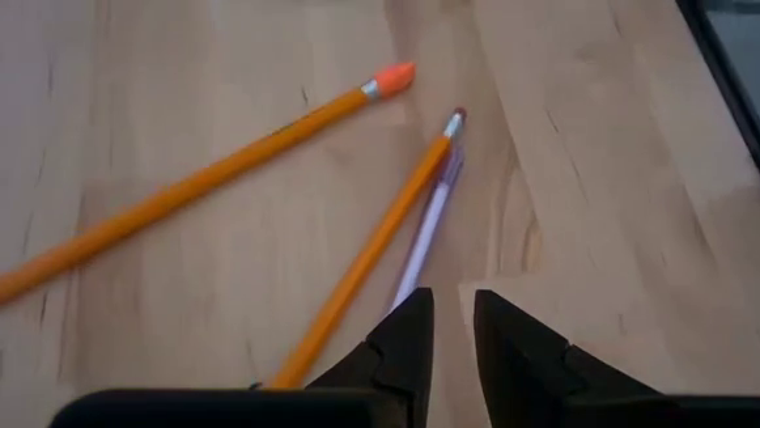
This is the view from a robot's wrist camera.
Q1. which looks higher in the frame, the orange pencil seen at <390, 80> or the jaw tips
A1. the orange pencil seen at <390, 80>

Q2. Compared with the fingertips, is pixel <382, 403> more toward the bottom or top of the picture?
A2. bottom

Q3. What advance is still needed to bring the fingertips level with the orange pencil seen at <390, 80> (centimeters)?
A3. 11.7 cm

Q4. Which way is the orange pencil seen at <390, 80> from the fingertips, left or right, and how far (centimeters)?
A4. 2.5 cm to the left

